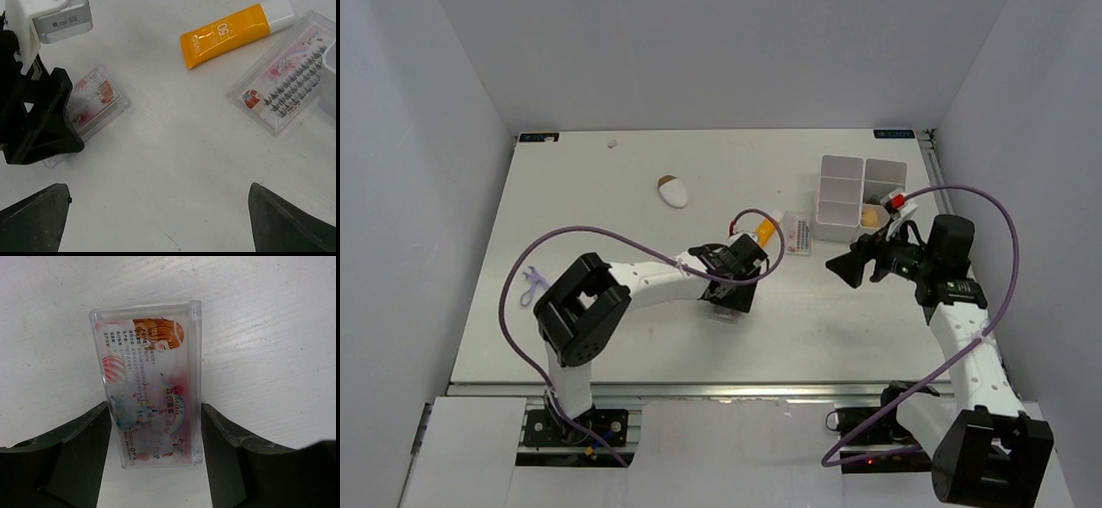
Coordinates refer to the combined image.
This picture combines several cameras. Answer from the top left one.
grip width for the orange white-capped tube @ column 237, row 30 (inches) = 1.4
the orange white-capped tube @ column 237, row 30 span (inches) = 4.5
